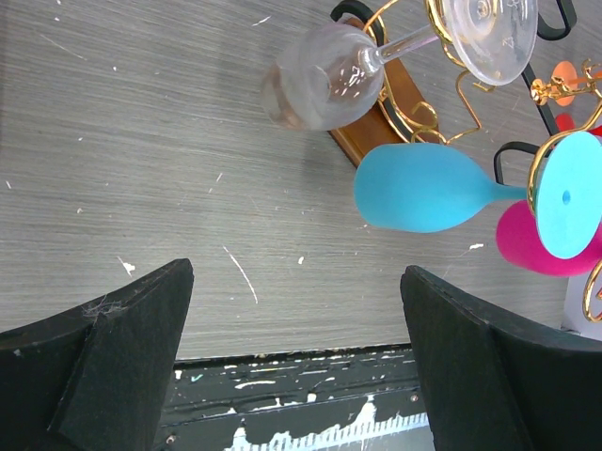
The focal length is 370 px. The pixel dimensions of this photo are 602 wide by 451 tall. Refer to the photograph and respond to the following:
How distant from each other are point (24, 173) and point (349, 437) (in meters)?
0.495

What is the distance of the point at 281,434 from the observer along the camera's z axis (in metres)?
0.458

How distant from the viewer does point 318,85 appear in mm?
265

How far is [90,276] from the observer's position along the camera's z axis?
349 millimetres

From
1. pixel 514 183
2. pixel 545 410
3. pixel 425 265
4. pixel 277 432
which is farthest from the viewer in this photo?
pixel 514 183

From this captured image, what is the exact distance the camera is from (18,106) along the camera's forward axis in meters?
0.311

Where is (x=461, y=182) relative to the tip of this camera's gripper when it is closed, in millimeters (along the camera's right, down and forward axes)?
(121, -50, 123)

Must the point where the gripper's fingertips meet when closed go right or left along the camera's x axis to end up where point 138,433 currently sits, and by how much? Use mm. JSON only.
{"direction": "left", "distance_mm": 43}

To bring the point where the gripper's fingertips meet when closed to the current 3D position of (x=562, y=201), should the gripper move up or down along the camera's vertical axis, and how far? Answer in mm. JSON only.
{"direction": "up", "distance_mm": 32}

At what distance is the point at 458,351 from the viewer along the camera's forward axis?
3.87 inches

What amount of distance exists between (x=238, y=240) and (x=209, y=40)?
0.684 feet

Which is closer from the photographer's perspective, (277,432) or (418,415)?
(277,432)

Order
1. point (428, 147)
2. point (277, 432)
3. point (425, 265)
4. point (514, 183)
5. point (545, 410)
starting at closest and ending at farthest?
1. point (545, 410)
2. point (428, 147)
3. point (277, 432)
4. point (425, 265)
5. point (514, 183)

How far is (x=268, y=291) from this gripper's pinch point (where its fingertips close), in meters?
0.291

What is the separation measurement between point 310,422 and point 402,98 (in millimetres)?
432

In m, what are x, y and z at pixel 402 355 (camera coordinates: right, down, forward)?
(0.147, 0.188, 0.536)

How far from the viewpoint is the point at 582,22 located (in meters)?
0.636

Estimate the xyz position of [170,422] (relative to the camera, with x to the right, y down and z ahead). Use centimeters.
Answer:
(-14.2, 21.1, 39.6)

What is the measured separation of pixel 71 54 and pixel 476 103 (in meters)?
0.516

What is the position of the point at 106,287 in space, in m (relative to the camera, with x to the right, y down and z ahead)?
(-0.189, 0.059, 0.356)

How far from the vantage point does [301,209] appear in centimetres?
43.8

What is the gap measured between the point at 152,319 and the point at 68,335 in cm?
3.8

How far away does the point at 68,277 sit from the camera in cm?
34.1

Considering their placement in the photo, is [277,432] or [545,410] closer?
[545,410]

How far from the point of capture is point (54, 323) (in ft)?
0.267

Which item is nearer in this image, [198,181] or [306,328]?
[198,181]

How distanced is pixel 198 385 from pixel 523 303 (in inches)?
22.35
